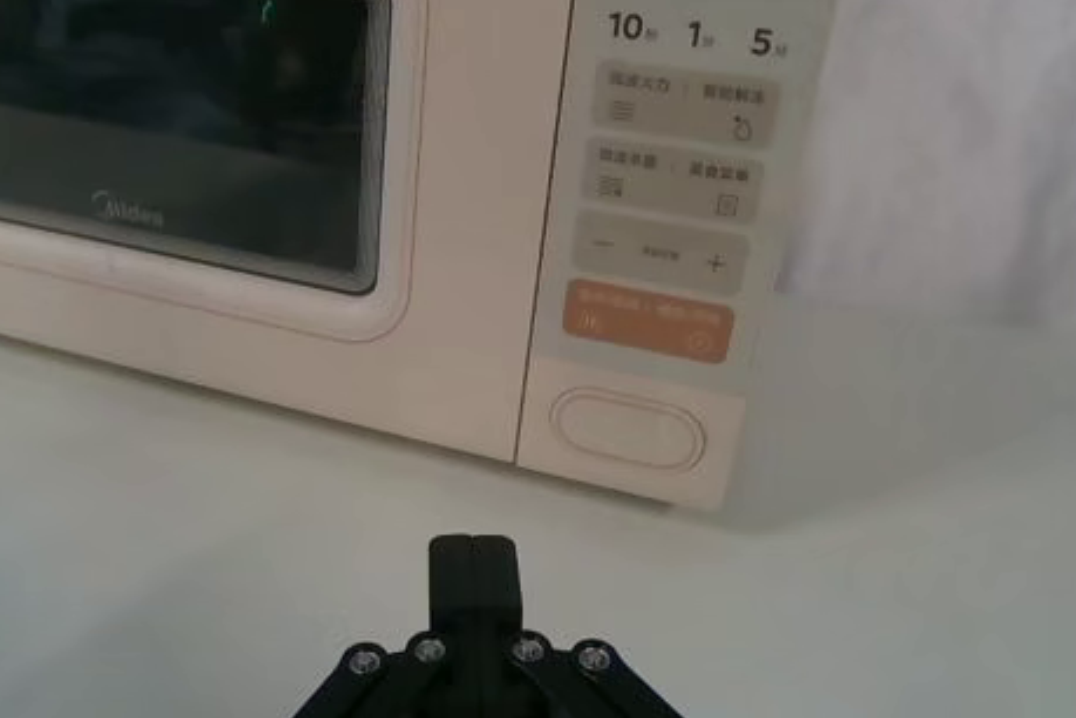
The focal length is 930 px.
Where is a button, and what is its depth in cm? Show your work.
Pixel: (605, 423)
Opposite edges: (554, 413), (701, 445)
Size in the image = √((701 - 554)² + (445 - 413)²) = 150 px
Actual size ≈ 5.5 cm
Depth = focal length · actual size / size in the image = 930 · 5.5 / 150 = 34.1 cm
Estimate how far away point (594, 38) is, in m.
0.302
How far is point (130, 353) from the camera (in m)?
0.415
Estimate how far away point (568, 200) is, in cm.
32.4
